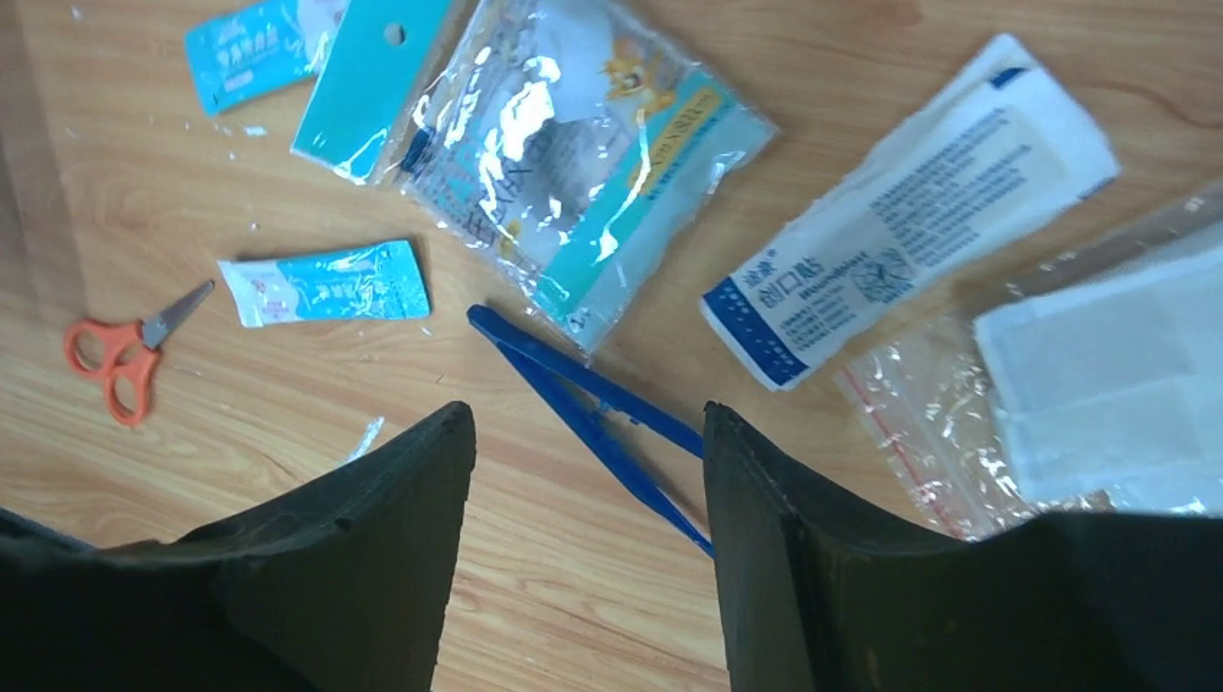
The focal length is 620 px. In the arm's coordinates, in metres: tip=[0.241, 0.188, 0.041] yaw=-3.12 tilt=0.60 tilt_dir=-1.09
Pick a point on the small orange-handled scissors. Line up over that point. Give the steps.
Small orange-handled scissors: at (129, 339)
Spot straight below the gripper: (615, 372)
Error right in the image ≈ -0.194 m
Error up in the image ≈ -0.009 m (measured parallel to the ground, though from here the point appears above the landing spot)
Image right, in the arm's axes = (cos(yaw), sin(yaw)) = (cos(-3.12), sin(-3.12)) = (-1.000, -0.022)
Image up, in the arm's axes = (-sin(yaw), cos(yaw)) = (0.022, -1.000)
Move = error right · image right + error up · image up = -0.194 · (-1.000, -0.022) + (-0.009) · (0.022, -1.000) = (0.194, 0.013) m
New position = tip + move = (0.241, 0.188) + (0.194, 0.013) = (0.435, 0.201) m
Distance to move = √(0.194² + 0.013²) = 0.194 m
Already lined up (within 0.02 m)? 0.194 ≥ 0.02, so no
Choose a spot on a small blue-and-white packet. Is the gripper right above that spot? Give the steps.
Small blue-and-white packet: at (349, 284)
Spot straight below the gripper: (615, 372)
Error right in the image ≈ -0.083 m
Error up in the image ≈ 0.021 m
Image right, in the arm's axes = (cos(yaw), sin(yaw)) = (cos(-3.12), sin(-3.12)) = (-1.000, -0.022)
Image up, in the arm's axes = (-sin(yaw), cos(yaw)) = (0.022, -1.000)
Move = error right · image right + error up · image up = -0.083 · (-1.000, -0.022) + 0.021 · (0.022, -1.000) = (0.083, -0.019) m
New position = tip + move = (0.241, 0.188) + (0.083, -0.019) = (0.324, 0.169) m
Distance to move = √(0.083² + (-0.019)²) = 0.085 m
Lined up (within 0.02 m)? 0.085 ≥ 0.02, so no
